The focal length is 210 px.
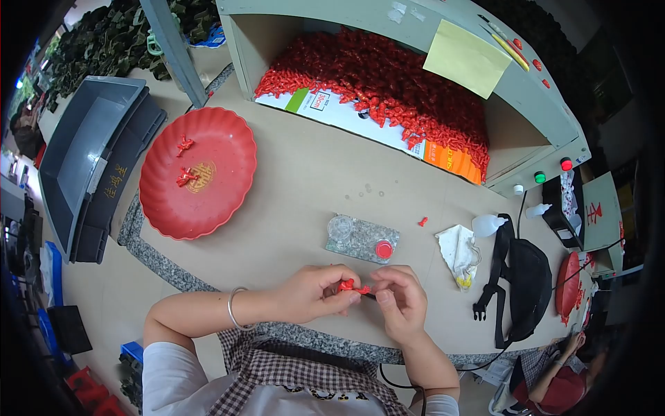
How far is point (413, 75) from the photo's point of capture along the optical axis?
0.43 m

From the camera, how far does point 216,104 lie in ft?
1.36

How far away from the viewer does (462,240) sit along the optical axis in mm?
359

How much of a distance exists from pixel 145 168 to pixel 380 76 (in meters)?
0.55

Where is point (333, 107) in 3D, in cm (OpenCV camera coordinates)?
(1.8, -18.5, 41.0)

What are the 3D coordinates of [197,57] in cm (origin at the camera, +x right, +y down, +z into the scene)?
(-39.0, -43.2, 46.1)

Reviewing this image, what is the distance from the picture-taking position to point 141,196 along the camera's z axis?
0.999 ft

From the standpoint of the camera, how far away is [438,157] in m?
0.41

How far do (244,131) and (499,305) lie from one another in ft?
2.21

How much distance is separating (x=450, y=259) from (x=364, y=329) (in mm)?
213

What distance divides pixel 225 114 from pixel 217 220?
0.20 meters

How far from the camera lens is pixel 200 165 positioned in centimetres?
36.6

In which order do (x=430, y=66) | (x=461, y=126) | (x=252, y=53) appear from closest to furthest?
(x=430, y=66), (x=252, y=53), (x=461, y=126)

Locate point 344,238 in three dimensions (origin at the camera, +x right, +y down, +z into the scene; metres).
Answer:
(0.030, 0.063, 0.334)

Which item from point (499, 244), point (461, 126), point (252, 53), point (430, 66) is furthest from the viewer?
point (461, 126)

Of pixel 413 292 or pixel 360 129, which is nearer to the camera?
pixel 413 292

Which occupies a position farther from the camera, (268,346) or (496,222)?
(268,346)

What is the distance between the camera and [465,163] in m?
0.41

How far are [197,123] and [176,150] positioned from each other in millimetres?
76

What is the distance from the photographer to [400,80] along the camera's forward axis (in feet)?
1.38

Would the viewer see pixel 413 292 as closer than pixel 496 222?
Yes

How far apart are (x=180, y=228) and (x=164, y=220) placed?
0.04m

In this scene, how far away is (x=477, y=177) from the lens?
403 millimetres
